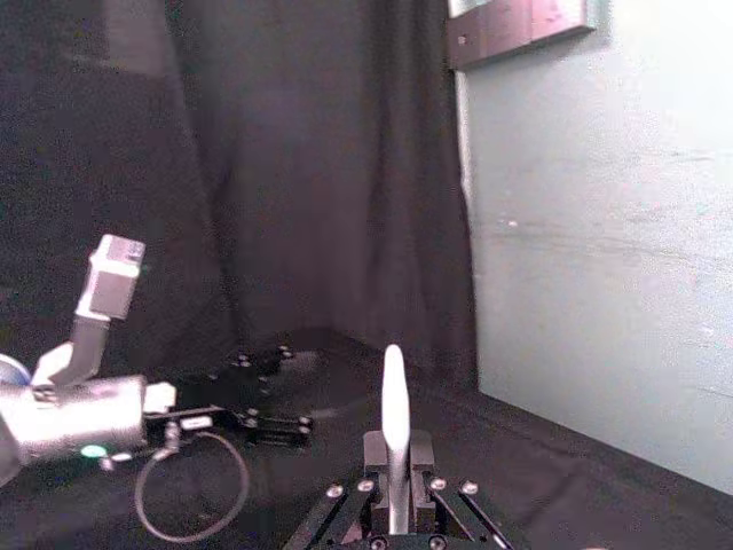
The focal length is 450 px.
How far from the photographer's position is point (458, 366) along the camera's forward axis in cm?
96.4

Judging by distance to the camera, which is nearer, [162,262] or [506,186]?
[162,262]

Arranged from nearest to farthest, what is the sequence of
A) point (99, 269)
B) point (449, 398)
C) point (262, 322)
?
1. point (99, 269)
2. point (449, 398)
3. point (262, 322)

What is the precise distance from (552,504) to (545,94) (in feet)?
2.10

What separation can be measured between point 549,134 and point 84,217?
77.1 cm

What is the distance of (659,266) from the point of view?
2.200ft

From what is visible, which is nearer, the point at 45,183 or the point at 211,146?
the point at 45,183

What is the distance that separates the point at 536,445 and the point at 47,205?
74.6cm

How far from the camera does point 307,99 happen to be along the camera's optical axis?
82.3 cm

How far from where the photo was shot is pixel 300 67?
805 mm

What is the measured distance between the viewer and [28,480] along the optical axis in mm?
495

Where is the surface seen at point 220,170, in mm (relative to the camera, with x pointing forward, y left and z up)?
(788, 255, 185)

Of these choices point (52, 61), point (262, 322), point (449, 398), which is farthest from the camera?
point (262, 322)

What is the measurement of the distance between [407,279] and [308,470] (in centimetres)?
54.6

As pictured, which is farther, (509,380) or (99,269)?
(509,380)

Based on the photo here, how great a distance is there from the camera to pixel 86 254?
0.71 metres

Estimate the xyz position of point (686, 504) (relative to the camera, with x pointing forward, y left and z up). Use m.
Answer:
(0.373, -0.267, -0.191)

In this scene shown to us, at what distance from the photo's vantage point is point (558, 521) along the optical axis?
1.216 feet

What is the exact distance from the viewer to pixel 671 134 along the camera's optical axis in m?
0.62

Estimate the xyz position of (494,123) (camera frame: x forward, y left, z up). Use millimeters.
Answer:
(850, -243, 289)

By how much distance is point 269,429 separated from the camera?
367mm

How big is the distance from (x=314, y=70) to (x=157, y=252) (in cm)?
42.7

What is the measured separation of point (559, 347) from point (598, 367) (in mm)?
75
